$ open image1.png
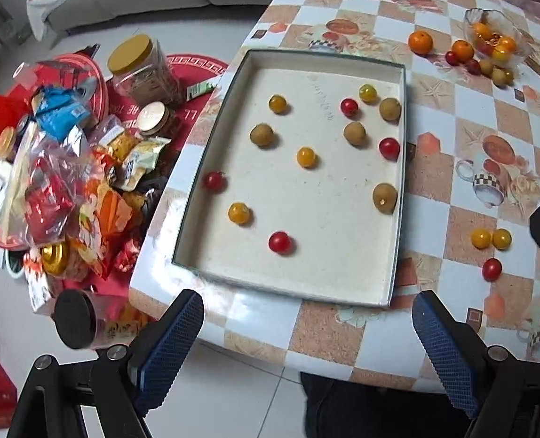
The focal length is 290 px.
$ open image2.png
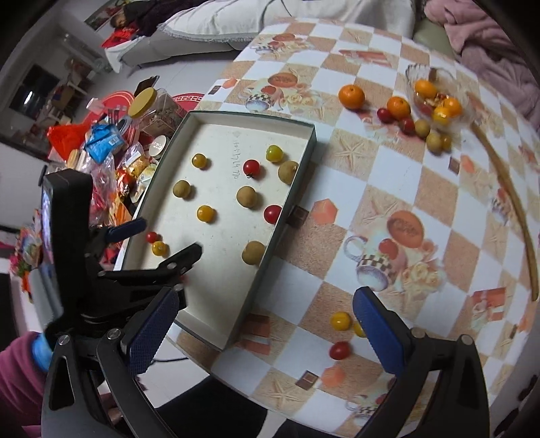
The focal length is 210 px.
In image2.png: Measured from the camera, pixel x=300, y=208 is 24 cm away.
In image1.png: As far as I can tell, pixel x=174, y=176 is 34 cm from the camera.
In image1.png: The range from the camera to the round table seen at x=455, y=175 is 28 cm.
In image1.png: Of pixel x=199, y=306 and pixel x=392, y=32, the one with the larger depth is pixel x=392, y=32.
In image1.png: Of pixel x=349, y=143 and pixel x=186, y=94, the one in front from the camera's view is pixel x=349, y=143.
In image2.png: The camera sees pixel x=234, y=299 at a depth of 24 cm.
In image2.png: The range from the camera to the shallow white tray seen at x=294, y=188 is 22 cm.
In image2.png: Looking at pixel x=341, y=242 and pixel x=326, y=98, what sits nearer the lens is pixel x=341, y=242.
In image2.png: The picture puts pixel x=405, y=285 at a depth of 19 cm.
